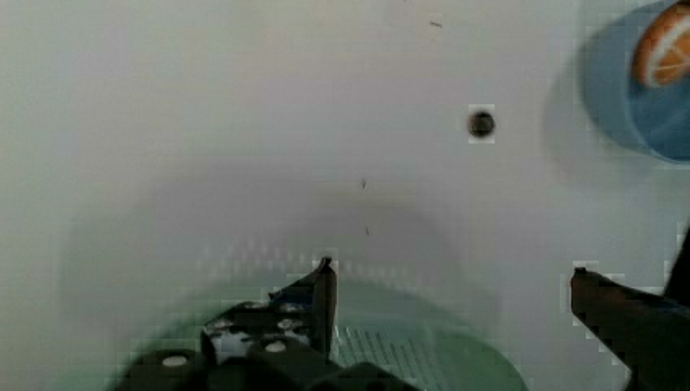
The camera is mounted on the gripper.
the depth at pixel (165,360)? About 9.6 cm
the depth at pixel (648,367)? About 12.8 cm
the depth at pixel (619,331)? About 14.2 cm
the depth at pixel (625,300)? About 14.0 cm
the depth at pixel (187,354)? About 9.7 cm
